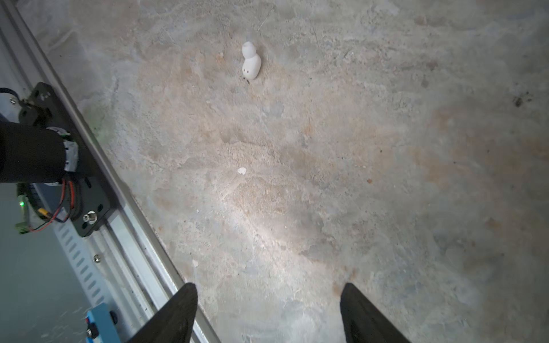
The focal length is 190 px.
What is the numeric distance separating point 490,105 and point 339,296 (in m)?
0.182

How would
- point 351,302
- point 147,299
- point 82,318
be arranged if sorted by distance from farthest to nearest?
point 82,318, point 147,299, point 351,302

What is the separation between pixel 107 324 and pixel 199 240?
5.90 inches

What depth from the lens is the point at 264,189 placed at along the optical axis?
191 millimetres

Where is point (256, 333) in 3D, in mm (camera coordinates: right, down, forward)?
(-8, 142, 197)

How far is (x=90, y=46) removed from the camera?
24.9 cm

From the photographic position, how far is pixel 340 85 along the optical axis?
169 millimetres

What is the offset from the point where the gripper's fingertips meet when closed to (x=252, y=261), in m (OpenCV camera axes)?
(-0.011, 0.022, 0.102)

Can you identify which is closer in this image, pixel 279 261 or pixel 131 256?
pixel 279 261

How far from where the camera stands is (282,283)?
0.619 ft

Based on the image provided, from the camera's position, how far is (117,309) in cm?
24.0

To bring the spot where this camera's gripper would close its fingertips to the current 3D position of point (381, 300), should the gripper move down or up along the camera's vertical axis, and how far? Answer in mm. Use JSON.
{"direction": "down", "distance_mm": 42}

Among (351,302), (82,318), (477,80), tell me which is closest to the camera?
(351,302)

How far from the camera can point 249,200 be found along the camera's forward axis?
196 mm

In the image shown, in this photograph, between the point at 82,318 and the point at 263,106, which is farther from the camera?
the point at 82,318

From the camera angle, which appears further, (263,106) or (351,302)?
(263,106)

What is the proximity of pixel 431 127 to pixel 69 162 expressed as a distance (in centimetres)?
38.4

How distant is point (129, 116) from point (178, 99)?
73mm

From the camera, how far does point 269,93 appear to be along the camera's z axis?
7.36 inches

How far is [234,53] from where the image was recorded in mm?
196

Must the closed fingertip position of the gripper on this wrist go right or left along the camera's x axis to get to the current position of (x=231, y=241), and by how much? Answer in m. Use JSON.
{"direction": "left", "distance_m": 0.033}

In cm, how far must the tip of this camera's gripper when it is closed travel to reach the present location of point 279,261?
9.8

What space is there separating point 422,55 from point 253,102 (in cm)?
14.3

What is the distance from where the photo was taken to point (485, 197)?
144mm

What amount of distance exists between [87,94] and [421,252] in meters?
0.408

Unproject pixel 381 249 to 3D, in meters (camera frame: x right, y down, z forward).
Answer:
(0.100, 0.051, 0.164)

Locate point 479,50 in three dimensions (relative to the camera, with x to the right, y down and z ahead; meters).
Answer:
(0.159, -0.094, 0.143)
